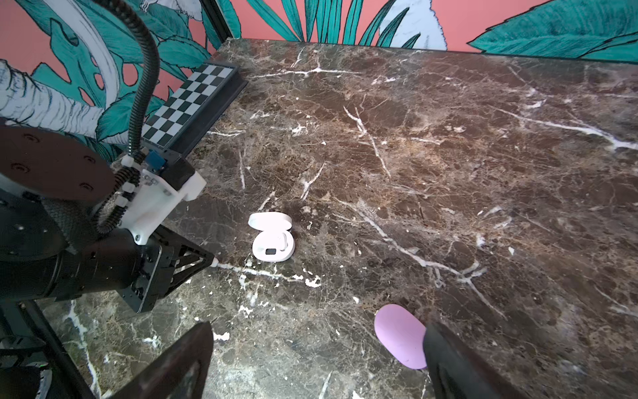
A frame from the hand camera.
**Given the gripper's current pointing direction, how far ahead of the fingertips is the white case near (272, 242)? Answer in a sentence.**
Only counting the approach direction, the white case near (272, 242) is forward of the fingertip plane by 19.3 cm.

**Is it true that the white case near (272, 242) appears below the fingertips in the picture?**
No.

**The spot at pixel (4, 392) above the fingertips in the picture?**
No.

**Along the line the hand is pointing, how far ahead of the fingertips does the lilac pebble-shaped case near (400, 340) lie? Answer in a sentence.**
In the gripper's forward direction, the gap from the tips to the lilac pebble-shaped case near (400, 340) measures 7.8 cm.

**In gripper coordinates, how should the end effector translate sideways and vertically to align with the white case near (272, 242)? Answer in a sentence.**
The in-plane displacement from the gripper axis to the white case near (272, 242) amounts to 5.6 cm left and 9.2 cm down.

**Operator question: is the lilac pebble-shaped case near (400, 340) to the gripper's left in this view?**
No

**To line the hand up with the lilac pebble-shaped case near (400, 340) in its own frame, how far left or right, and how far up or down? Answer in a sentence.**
In the gripper frame, pointing the fingers straight at the lilac pebble-shaped case near (400, 340) calls for a shift of 8.5 cm right and 12.0 cm down.

